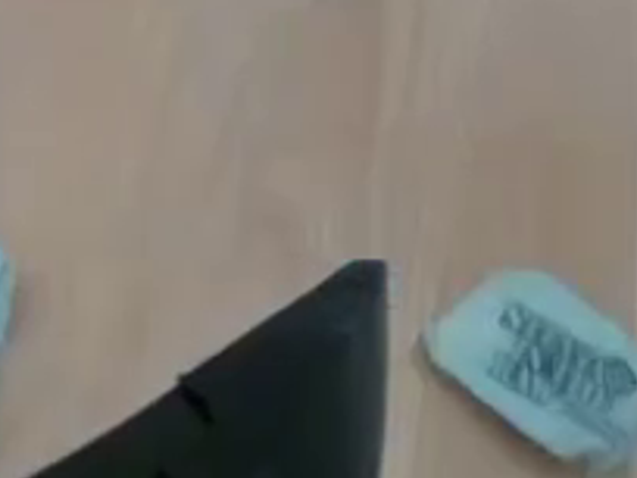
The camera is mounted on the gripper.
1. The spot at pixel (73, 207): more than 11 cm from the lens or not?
yes
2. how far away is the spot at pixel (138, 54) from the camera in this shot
approximately 25.5 cm
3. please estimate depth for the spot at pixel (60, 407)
approximately 21.1 cm
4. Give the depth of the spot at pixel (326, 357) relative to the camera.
approximately 8.1 cm
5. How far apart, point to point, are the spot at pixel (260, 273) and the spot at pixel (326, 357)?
approximately 14.9 cm
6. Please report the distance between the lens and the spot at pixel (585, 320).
approximately 22.2 cm
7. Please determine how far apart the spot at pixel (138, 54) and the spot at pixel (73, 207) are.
approximately 4.6 cm
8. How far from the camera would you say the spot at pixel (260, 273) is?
approximately 23.0 cm
